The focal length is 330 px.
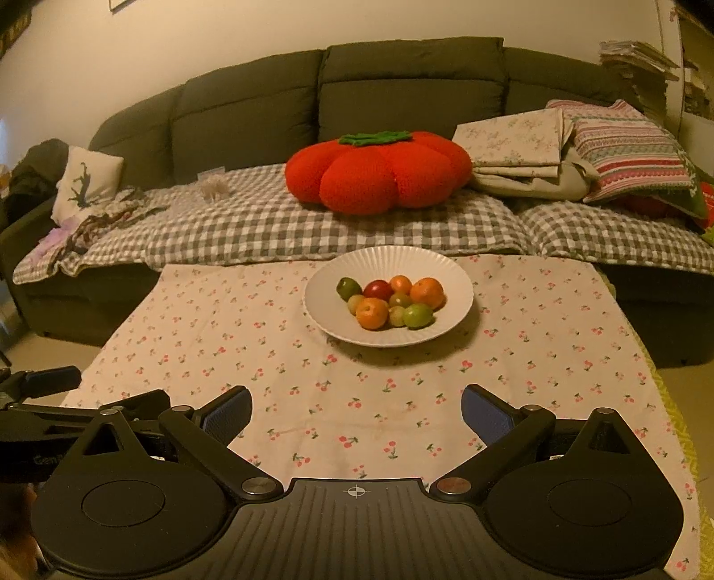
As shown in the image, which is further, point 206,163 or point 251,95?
point 206,163

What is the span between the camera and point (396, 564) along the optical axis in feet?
0.13

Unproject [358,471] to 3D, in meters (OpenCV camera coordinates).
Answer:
(0.000, 0.140, 0.261)

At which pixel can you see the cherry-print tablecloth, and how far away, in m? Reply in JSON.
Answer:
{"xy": [277, 366], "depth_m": 0.370}

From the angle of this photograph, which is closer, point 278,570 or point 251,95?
point 278,570

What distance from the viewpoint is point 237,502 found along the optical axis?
0.177 feet

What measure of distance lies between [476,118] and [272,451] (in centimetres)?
96.0

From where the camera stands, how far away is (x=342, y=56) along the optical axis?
34.12 inches

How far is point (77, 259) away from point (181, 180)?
51.4 cm

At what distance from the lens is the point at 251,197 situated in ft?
2.19

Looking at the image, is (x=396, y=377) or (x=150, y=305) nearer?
(x=396, y=377)

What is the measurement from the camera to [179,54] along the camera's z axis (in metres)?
0.94

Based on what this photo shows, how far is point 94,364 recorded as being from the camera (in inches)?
15.38

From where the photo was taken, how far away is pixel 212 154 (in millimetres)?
985

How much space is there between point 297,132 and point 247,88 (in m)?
0.27

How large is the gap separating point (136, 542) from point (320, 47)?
1.34 m

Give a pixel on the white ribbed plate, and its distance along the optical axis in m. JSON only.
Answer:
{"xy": [455, 286], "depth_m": 0.409}

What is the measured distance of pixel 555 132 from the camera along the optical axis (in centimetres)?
54.8

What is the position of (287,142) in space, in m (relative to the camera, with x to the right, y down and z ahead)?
(-0.224, -0.526, 0.944)
